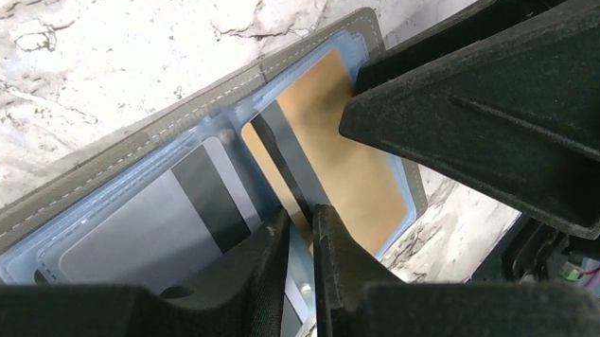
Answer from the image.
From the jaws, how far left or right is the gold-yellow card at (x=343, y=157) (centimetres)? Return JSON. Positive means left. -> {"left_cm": -1.6}
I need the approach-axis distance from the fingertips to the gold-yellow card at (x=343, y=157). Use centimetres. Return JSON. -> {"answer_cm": 2.3}
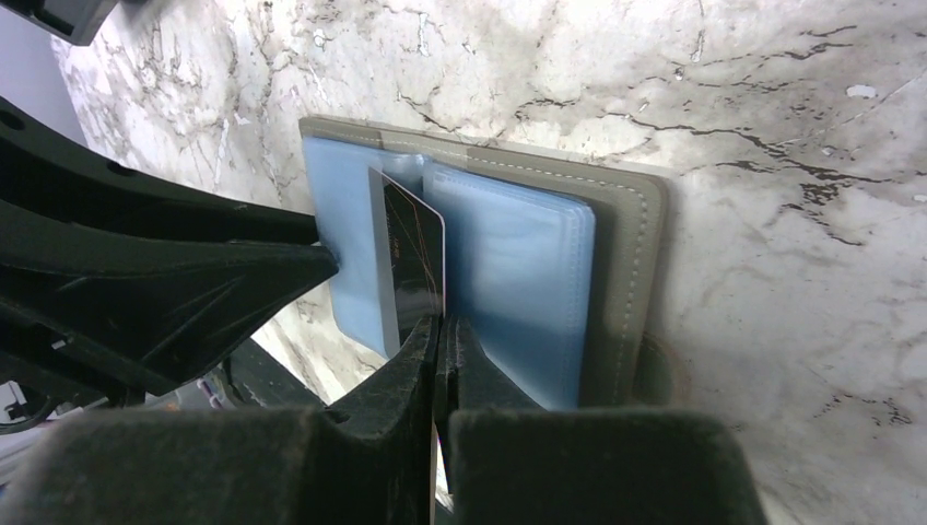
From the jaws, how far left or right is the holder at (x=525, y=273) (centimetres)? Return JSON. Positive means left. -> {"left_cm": -2.3}
